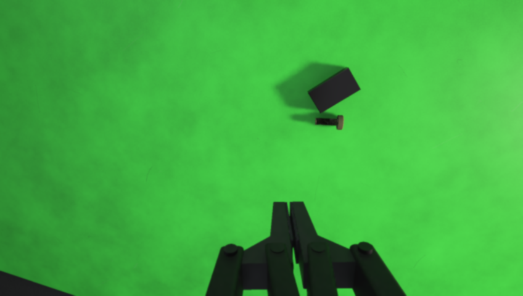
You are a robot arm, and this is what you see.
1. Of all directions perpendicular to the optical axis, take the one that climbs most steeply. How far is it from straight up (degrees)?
~70 degrees
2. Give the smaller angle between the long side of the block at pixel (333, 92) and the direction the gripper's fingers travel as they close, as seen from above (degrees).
~32 degrees
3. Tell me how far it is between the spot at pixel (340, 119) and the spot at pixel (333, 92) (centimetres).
~3 cm
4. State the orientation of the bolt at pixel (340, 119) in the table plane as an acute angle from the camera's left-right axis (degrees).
~1 degree
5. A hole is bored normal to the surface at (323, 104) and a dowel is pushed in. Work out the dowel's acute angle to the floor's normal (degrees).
~0 degrees
